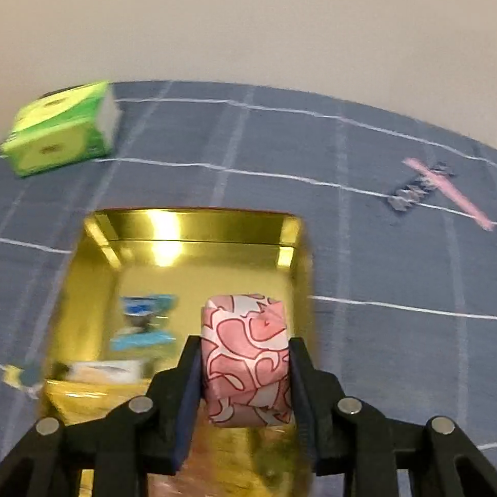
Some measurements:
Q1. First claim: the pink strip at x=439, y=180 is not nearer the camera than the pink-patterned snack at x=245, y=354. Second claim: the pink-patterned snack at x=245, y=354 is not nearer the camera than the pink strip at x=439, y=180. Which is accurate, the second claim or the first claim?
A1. the first claim

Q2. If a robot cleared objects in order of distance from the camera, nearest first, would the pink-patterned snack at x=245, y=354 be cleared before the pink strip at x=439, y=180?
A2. yes

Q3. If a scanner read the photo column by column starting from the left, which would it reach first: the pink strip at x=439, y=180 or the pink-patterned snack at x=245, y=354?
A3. the pink-patterned snack

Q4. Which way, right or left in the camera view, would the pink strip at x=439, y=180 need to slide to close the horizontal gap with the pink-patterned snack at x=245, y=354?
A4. left

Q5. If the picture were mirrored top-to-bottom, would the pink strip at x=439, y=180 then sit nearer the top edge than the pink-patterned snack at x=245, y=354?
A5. no

